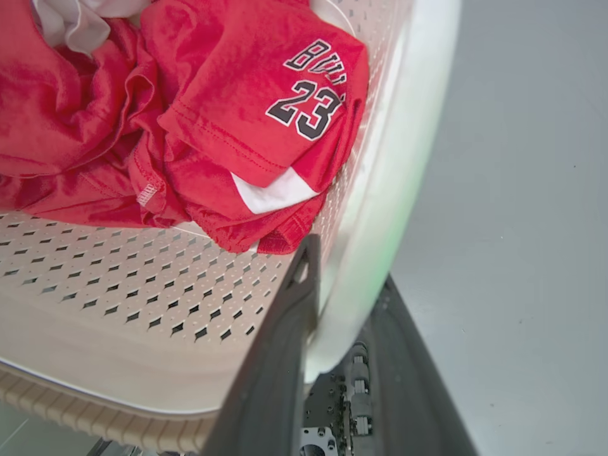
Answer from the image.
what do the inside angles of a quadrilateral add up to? 360 degrees
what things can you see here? a basket, some clothes and a gripper
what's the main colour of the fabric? bright red
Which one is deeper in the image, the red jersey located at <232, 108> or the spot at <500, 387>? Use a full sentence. Of the spot at <500, 387> and the red jersey located at <232, 108>, the one sitting further away is the spot at <500, 387>.
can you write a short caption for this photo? a gripper at the rim of a pale basket with red clothes in it.
